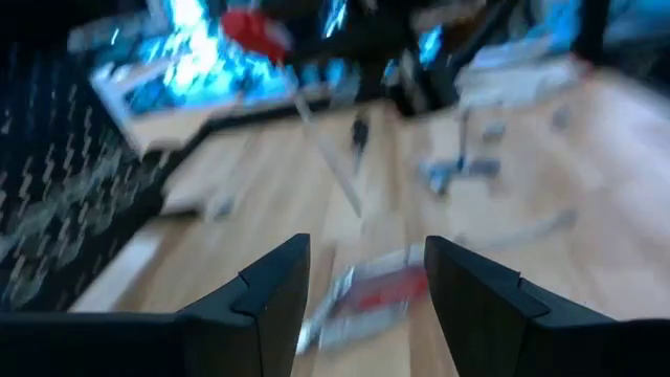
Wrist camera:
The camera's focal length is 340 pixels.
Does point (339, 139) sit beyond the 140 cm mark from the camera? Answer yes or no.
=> no
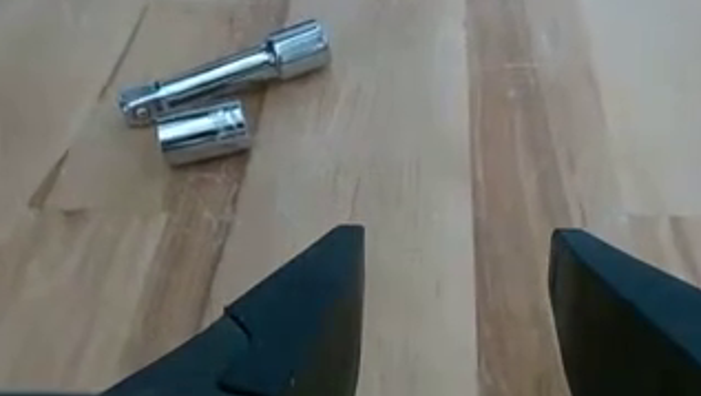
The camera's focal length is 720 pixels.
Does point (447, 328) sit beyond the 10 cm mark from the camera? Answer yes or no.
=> yes
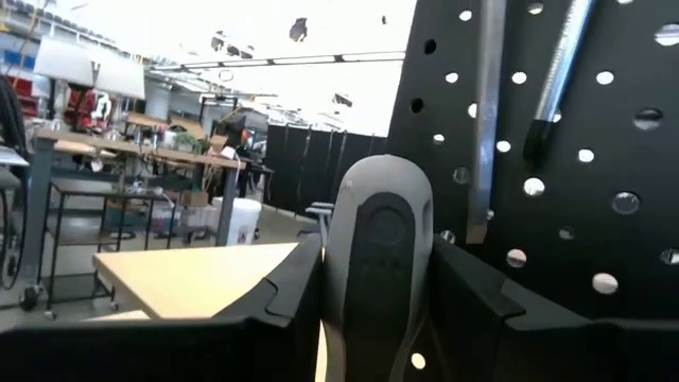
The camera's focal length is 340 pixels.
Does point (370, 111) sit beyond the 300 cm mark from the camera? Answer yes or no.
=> yes
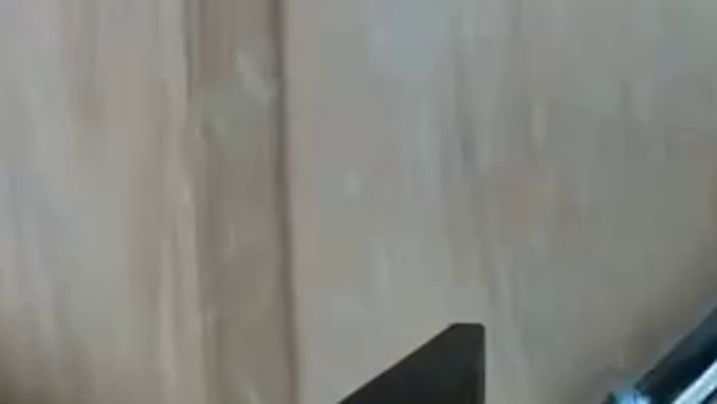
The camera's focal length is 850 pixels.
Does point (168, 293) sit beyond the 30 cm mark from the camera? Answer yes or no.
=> no
